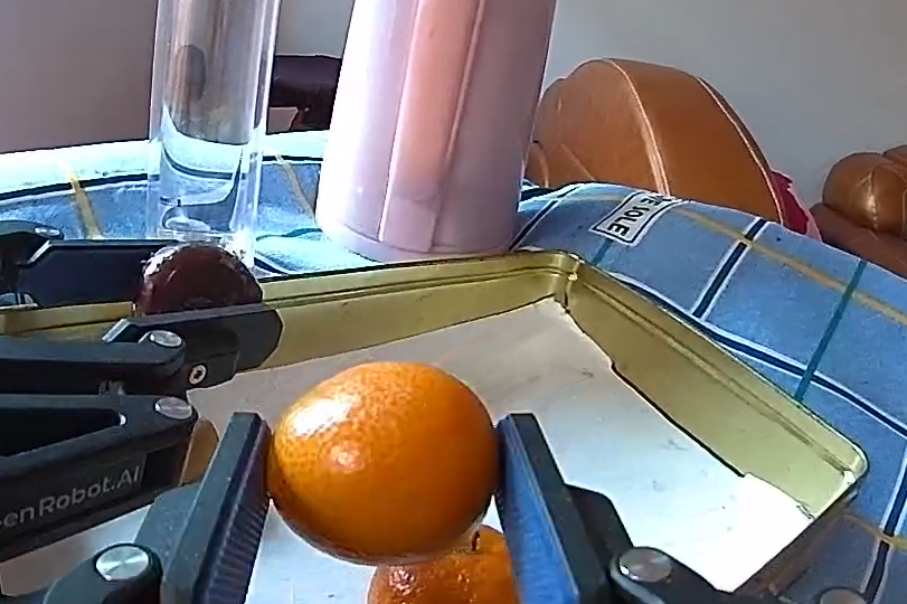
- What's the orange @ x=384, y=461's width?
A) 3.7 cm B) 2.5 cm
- A)
